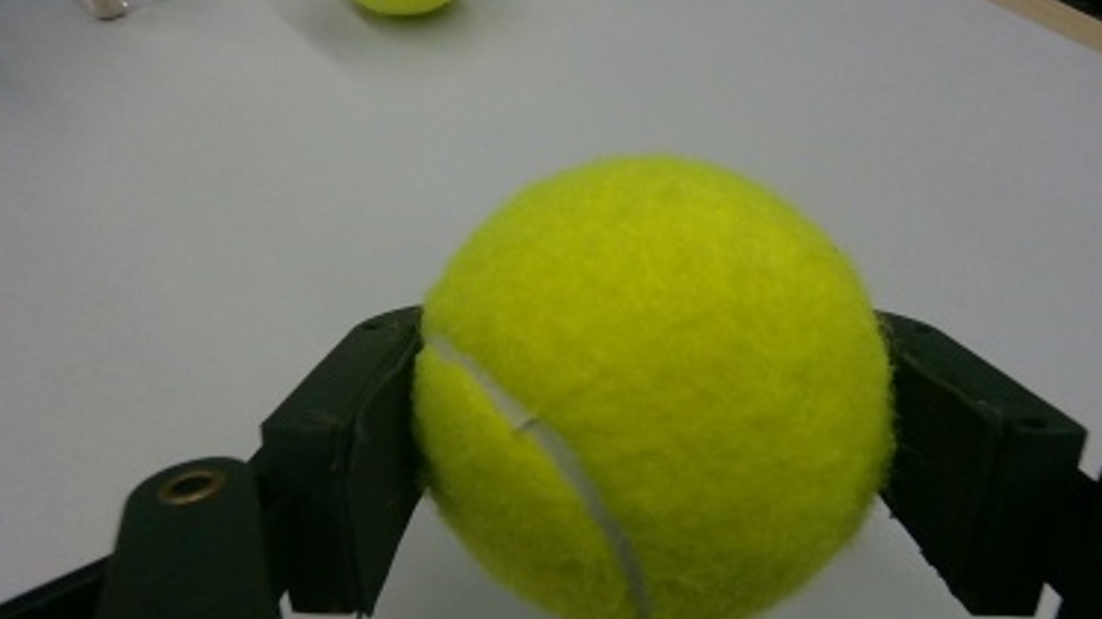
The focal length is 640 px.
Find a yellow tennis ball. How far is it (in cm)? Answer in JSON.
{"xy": [652, 384], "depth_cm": 6.8}
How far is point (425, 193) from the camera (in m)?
0.222
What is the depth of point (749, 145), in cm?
25.3
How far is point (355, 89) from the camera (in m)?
0.249
